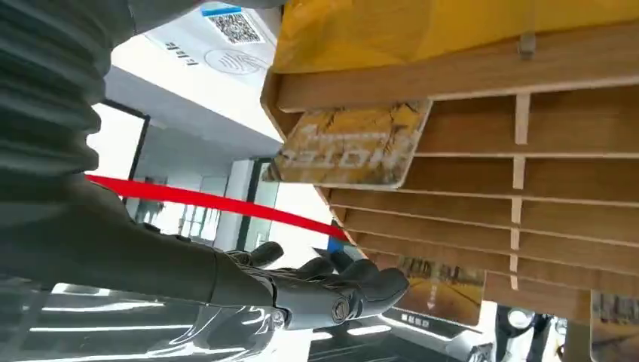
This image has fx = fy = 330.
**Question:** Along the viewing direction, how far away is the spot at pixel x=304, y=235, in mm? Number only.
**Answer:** 3923

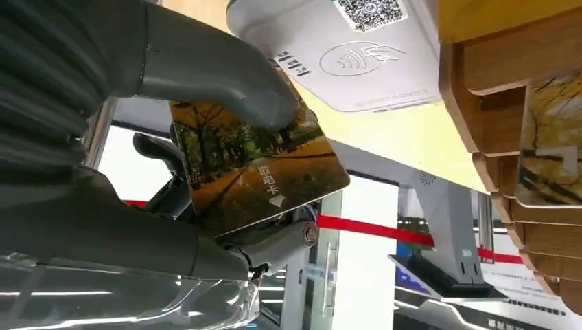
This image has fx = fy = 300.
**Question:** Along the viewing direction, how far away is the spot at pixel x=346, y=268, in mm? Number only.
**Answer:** 3413

